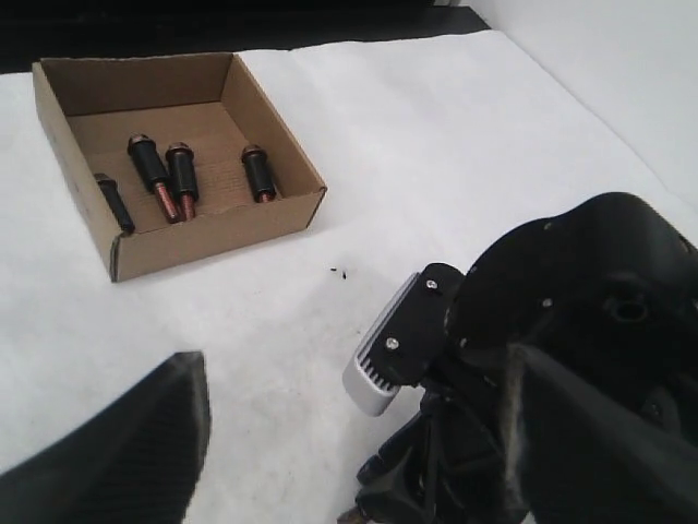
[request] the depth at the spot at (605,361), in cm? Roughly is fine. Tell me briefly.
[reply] The spot at (605,361) sits 15 cm from the camera.
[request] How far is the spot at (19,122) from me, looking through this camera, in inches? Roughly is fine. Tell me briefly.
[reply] The distance from the camera to the spot at (19,122) is 15 in.
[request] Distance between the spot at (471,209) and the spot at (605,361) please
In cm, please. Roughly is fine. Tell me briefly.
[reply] The distance of the spot at (471,209) from the spot at (605,361) is about 38 cm.
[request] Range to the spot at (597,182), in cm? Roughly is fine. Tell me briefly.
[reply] Seen from the camera, the spot at (597,182) lies at a depth of 63 cm.
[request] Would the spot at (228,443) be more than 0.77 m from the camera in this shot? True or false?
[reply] false
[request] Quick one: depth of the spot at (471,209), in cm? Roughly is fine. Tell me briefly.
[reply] Looking through the camera, the spot at (471,209) is about 52 cm away.
